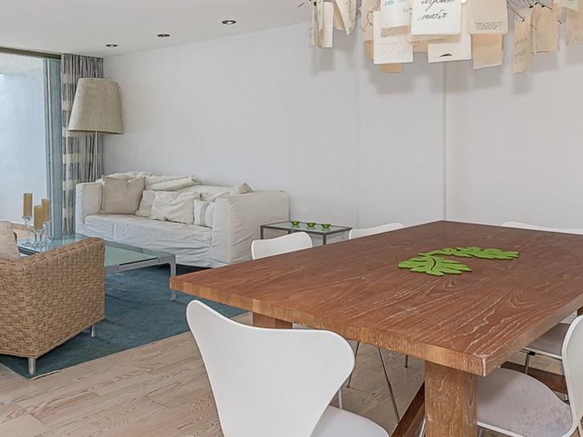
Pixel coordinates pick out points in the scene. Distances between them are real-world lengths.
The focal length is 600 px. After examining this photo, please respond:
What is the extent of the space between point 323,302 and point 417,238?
4.84 feet

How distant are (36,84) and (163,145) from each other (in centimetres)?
177

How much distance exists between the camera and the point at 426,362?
1.73 meters

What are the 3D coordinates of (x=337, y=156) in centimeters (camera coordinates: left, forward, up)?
(-39, 552, 58)

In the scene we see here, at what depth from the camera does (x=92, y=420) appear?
2712 millimetres

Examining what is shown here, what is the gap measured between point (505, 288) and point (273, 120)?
3.97m

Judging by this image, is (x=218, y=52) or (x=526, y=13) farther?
(x=218, y=52)

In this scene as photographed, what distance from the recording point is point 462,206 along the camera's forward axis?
4820 millimetres

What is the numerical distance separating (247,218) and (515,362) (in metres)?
2.48

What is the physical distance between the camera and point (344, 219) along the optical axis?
556cm

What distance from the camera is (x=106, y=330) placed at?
12.8 feet

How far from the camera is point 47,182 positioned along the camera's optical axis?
689cm

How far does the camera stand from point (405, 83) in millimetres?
4838

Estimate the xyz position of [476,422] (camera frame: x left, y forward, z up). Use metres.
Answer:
(-0.51, 1.90, -0.57)

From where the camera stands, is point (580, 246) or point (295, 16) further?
point (295, 16)

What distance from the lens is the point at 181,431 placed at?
105 inches

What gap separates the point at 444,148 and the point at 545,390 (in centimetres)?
275

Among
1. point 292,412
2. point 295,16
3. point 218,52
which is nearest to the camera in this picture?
point 292,412

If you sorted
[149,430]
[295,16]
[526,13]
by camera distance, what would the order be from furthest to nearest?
1. [295,16]
2. [526,13]
3. [149,430]

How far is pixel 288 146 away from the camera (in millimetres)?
5817

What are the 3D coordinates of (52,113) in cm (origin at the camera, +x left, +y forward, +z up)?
(292, 685, 128)

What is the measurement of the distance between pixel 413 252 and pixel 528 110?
6.91 ft

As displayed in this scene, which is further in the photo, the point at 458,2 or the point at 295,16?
the point at 295,16
